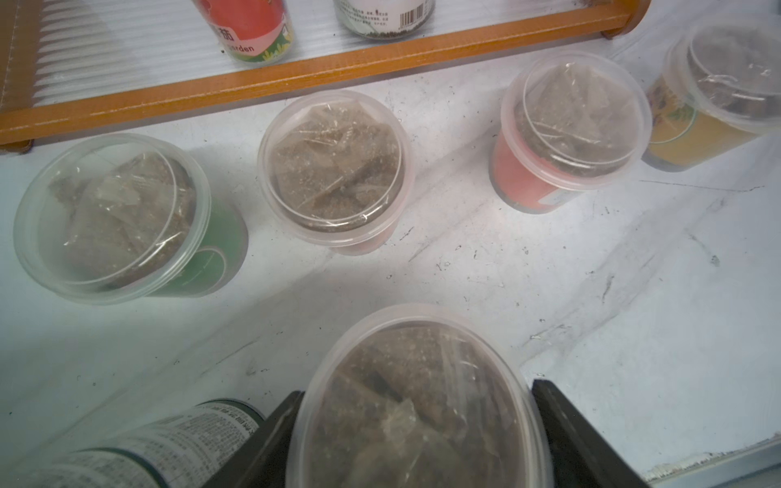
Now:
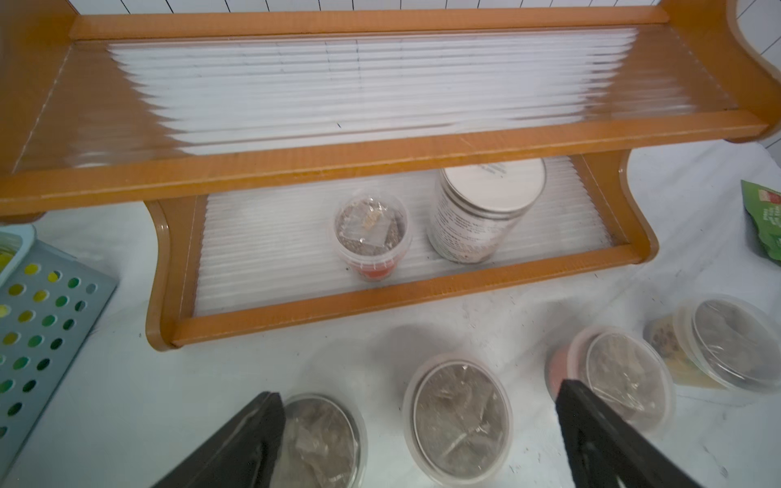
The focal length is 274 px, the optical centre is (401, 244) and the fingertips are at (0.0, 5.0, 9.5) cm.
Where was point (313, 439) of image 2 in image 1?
[123, 187]
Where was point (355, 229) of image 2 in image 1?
out of view
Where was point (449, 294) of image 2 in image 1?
[357, 67]
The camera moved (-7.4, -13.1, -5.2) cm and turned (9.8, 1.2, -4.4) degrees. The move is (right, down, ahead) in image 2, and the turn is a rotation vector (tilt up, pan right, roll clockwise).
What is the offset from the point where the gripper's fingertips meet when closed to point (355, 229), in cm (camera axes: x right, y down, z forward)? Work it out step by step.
In image 1: out of view, so can't triangulate
Depth ≈ 22.6 cm
Right of the camera = (x - centre x) * depth / focal length = (355 - 401) * 22.6 / 274 = -3.8 cm
Down from the camera = (y - centre y) * depth / focal length = (229 - 244) * 22.6 / 274 = -1.2 cm
Offset = (right, down, depth) - fingertips = (-3.8, -1.2, 22.6) - (0.0, 5.0, 9.5) = (-3.8, -6.2, 13.1) cm
Between the fingers? no
